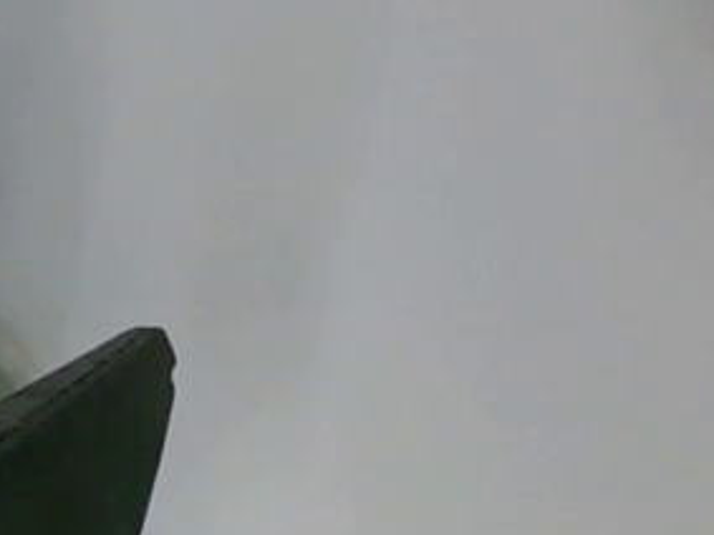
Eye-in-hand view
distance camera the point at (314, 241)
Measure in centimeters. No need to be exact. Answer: Approximately 40 centimeters.
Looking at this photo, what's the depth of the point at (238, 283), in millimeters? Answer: Approximately 391 millimeters.
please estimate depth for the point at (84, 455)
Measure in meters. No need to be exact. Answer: Approximately 0.12 meters.
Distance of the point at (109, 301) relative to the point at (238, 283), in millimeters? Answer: Approximately 48 millimeters.
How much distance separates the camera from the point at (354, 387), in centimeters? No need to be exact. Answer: Approximately 40 centimeters.
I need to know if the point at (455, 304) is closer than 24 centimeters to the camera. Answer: No.
